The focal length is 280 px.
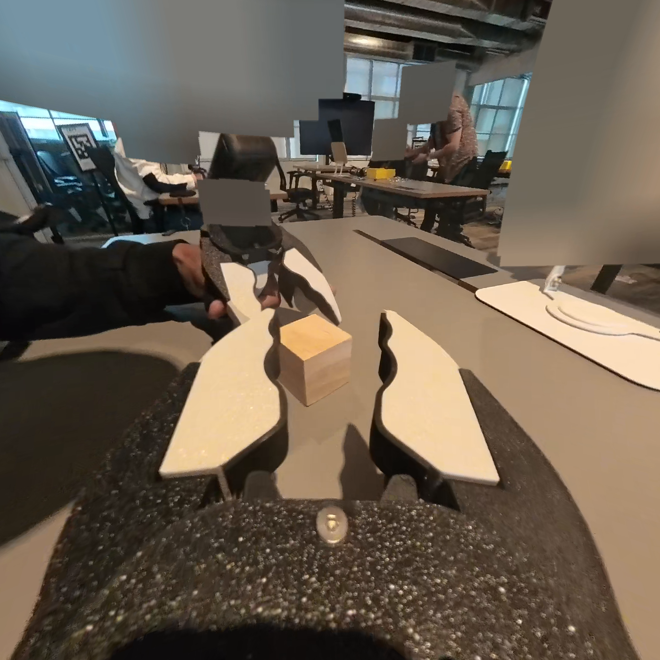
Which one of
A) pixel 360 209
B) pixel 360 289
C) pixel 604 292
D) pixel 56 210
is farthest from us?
pixel 360 209

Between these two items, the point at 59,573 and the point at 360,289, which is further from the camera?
the point at 360,289

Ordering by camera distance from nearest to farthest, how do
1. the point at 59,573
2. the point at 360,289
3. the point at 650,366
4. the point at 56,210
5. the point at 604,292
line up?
the point at 59,573 → the point at 650,366 → the point at 360,289 → the point at 56,210 → the point at 604,292

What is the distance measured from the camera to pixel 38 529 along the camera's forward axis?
15.5cm

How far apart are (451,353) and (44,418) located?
365 millimetres

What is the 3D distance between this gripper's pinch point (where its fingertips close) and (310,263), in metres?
0.158

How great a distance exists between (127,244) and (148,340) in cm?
11.2

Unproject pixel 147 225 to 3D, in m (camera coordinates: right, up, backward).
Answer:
(-1.270, 0.725, -1.925)

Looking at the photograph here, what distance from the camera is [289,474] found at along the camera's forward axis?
0.599ft

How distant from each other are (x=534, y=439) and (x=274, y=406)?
0.221 meters

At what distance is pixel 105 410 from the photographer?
0.227 meters

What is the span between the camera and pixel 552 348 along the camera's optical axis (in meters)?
0.301

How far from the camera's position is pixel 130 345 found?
0.989 feet

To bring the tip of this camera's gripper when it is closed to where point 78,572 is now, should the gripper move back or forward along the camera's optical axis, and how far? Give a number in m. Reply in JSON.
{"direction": "back", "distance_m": 0.097}

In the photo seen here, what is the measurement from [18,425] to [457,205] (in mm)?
3147

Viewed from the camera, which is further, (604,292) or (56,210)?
(604,292)

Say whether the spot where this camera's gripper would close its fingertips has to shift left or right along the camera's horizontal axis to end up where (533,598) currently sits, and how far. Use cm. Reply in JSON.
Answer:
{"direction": "right", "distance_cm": 3.0}

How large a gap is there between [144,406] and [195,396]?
0.199 m

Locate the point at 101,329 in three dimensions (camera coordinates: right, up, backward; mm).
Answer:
(-260, 0, -316)

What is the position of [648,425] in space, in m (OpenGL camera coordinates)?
(0.249, -0.075, -0.216)

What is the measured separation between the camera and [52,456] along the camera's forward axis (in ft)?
0.632

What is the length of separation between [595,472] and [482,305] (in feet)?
0.788

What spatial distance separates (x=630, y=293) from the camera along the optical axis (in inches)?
88.96

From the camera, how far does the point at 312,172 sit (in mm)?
4229

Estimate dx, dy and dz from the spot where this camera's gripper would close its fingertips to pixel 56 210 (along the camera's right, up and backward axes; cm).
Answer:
(-46.4, 19.3, -32.8)

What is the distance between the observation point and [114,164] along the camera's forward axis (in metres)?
1.926

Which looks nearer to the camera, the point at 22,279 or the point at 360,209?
the point at 22,279
